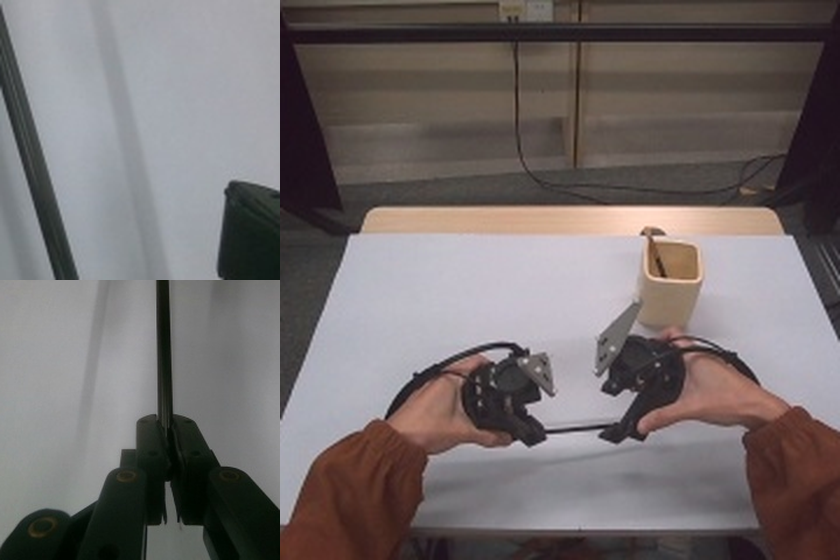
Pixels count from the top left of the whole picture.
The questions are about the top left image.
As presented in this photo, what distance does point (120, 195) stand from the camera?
16.8cm

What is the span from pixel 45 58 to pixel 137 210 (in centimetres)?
6.6

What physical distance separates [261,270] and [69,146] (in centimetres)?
9.7

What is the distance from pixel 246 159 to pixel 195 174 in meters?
0.02

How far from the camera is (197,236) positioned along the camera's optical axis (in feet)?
0.55

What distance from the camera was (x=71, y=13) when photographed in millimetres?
181

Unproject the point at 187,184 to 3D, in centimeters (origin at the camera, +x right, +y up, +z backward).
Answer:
(1.6, -1.6, -17.2)

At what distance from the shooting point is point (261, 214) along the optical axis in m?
0.09

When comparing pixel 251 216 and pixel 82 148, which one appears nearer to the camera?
pixel 251 216

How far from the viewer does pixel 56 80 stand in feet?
0.57

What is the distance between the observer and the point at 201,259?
166 millimetres

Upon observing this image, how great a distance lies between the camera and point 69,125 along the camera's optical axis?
0.17 m

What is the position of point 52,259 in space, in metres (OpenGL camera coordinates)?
(-0.022, -0.030, -0.113)

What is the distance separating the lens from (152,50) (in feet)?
0.60

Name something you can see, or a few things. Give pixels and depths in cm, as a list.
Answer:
- brush (50, 214): 11.5 cm

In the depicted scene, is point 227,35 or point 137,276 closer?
point 137,276

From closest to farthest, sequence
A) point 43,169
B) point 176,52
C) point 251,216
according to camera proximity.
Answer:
1. point 251,216
2. point 43,169
3. point 176,52

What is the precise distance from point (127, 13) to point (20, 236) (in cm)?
9.3
